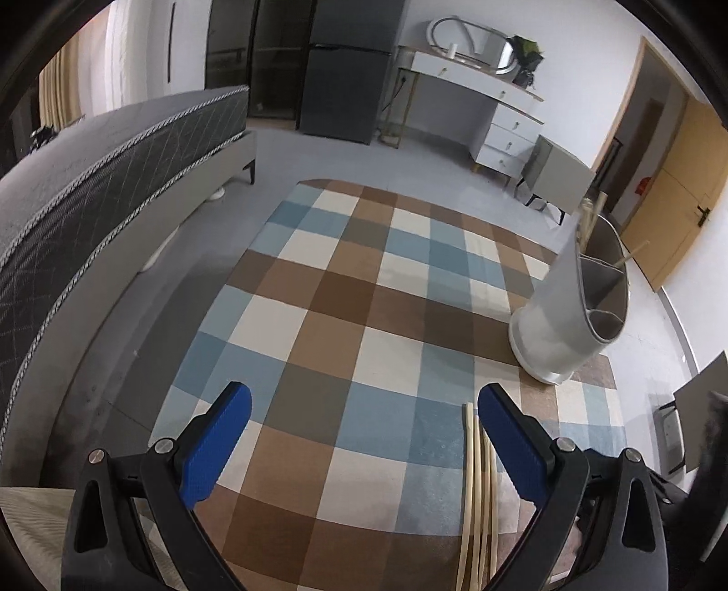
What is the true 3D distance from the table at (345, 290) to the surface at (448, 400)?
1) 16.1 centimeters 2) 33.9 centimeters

1

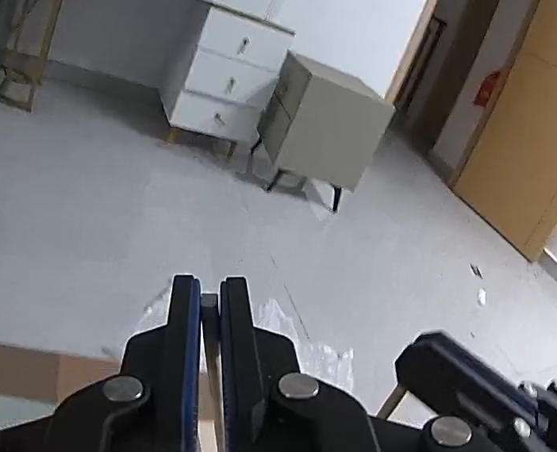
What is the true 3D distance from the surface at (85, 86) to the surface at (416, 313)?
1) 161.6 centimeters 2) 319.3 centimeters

1

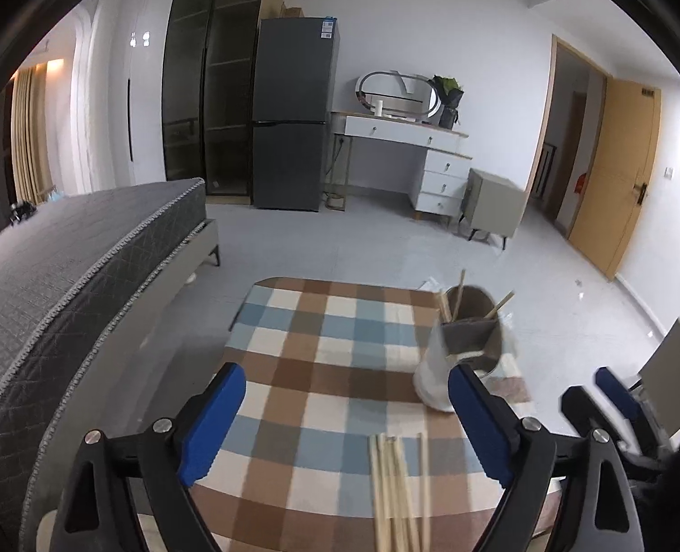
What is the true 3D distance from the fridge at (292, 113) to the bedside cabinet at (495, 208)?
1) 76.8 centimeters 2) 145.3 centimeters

2

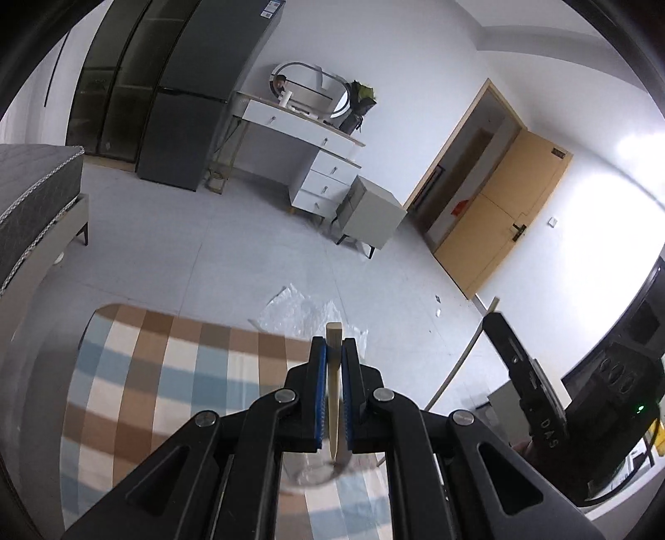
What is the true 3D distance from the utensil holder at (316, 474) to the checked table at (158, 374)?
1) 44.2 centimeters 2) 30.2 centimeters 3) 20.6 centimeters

2

